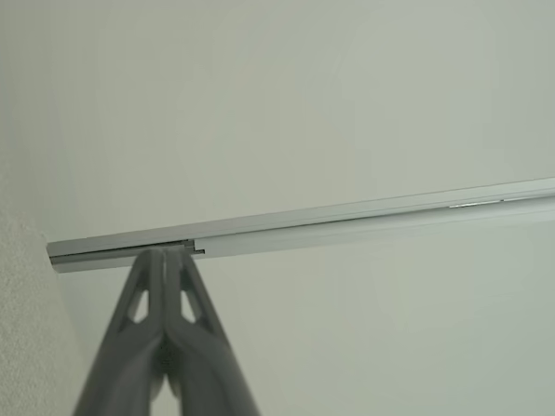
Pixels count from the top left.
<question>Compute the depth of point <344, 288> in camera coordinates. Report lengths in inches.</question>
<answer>32.2 inches</answer>
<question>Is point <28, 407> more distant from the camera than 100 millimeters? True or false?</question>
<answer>True</answer>
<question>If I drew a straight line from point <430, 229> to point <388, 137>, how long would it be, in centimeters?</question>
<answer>17.3 centimeters</answer>
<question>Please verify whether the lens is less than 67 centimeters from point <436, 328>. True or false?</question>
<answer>False</answer>
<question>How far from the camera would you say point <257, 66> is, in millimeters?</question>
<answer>659 millimeters</answer>
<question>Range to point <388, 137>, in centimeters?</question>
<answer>72.5 centimeters</answer>
